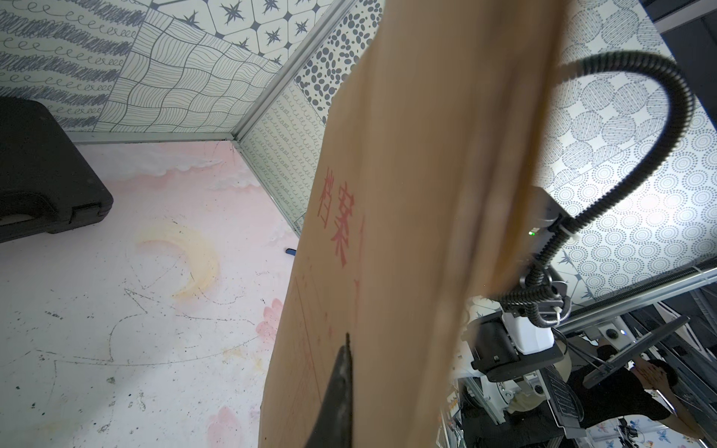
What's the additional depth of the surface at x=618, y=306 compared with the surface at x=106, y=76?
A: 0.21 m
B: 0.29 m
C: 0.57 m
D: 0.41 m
A
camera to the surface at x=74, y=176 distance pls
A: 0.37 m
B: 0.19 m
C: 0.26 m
A
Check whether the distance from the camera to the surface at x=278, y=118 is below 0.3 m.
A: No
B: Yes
A
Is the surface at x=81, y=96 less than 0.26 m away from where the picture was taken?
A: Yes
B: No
B
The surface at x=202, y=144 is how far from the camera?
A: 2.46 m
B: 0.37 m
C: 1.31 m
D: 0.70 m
D
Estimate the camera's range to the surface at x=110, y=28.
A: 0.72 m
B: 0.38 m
B
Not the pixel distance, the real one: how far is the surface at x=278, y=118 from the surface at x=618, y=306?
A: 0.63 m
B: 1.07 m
B
